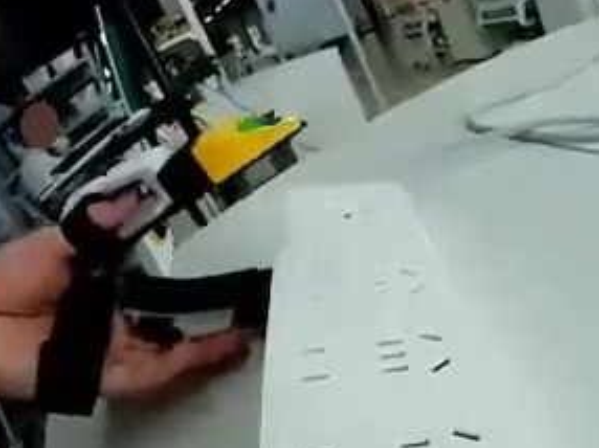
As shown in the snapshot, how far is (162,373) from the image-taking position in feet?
0.769

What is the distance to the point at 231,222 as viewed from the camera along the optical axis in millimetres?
437

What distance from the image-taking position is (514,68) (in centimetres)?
49.9

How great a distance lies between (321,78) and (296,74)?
0.121m

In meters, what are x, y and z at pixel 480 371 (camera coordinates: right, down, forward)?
(0.053, 0.044, 0.118)

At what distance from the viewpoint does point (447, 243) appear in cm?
23.7

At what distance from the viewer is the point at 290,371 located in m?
0.136

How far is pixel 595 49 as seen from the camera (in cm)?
46.8

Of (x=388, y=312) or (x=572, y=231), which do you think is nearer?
(x=388, y=312)

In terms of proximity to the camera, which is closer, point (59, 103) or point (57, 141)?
point (57, 141)

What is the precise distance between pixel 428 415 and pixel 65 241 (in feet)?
0.669

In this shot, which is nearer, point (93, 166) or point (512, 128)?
point (512, 128)

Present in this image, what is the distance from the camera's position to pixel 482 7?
3324 millimetres

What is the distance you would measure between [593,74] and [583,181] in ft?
0.828

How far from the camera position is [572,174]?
23.8 cm

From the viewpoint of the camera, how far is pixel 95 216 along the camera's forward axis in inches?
8.80

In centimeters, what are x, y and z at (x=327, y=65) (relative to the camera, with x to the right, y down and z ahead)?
(9.7, -71.7, 191.5)

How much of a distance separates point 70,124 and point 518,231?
470.5cm

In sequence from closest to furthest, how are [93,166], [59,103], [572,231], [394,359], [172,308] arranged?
1. [394,359]
2. [572,231]
3. [172,308]
4. [93,166]
5. [59,103]

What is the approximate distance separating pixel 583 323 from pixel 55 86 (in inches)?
191.99

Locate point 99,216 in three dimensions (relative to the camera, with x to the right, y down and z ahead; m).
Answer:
(-0.110, -0.008, 0.224)

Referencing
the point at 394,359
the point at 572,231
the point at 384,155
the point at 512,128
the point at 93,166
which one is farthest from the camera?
the point at 93,166

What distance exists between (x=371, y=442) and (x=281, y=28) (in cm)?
294.0
